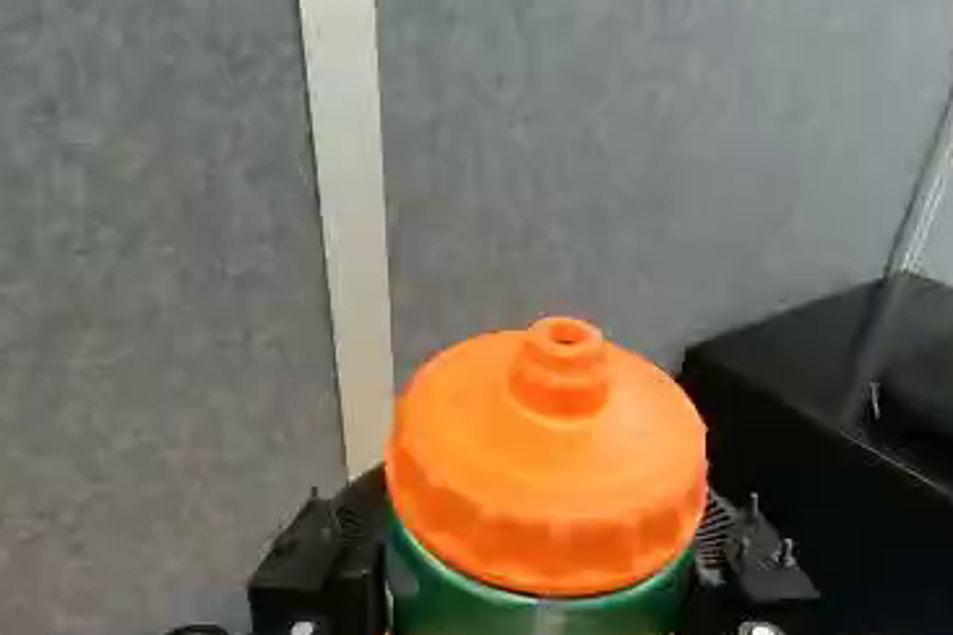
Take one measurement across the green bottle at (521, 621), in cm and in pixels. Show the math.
Actual size ~ 6.2 cm
Edges: (392, 624), (673, 618)
Size in pixels = sqrt((673 - 392)**2 + (624 - 618)**2) = 281 px
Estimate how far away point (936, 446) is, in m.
0.507
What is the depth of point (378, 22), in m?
0.342
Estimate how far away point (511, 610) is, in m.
0.119
